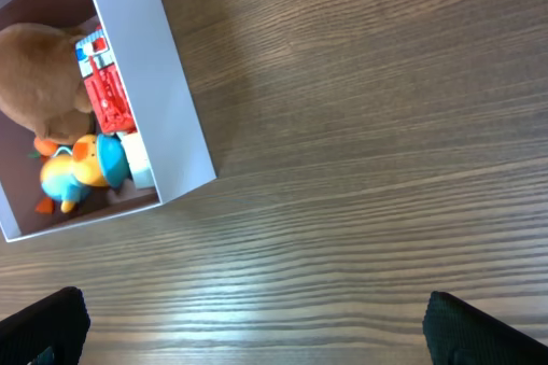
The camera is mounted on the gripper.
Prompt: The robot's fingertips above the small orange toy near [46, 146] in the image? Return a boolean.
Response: false

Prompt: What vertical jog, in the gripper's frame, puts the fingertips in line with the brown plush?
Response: up: 37mm

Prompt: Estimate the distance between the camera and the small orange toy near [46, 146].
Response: 342mm

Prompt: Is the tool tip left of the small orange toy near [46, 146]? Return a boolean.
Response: false

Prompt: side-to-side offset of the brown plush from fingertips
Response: left: 187mm

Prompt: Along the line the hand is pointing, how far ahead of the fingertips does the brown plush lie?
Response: 221mm

